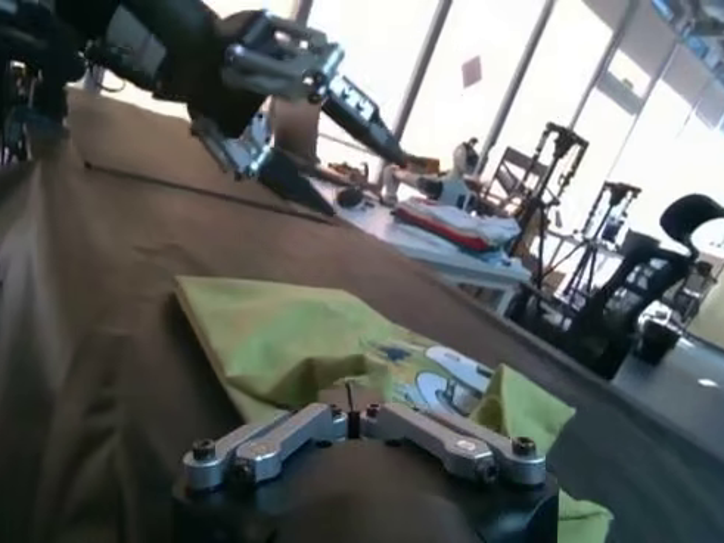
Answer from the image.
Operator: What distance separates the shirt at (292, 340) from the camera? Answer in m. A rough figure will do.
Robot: The shirt at (292, 340) appears at a camera distance of 0.34 meters.
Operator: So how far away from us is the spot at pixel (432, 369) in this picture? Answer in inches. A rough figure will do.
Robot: From the viewpoint of this photo, the spot at pixel (432, 369) is 13 inches away.
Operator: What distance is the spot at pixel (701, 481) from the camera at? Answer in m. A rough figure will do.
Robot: Relative to the camera, the spot at pixel (701, 481) sits at a depth of 0.44 meters.
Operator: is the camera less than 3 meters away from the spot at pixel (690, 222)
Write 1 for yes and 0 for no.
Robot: 1
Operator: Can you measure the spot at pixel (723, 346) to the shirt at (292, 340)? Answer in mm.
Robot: distance from the spot at pixel (723, 346) to the shirt at (292, 340) is roughly 7299 millimeters
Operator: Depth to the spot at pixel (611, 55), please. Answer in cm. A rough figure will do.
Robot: The estimated depth of the spot at pixel (611, 55) from the camera is 602 centimeters.
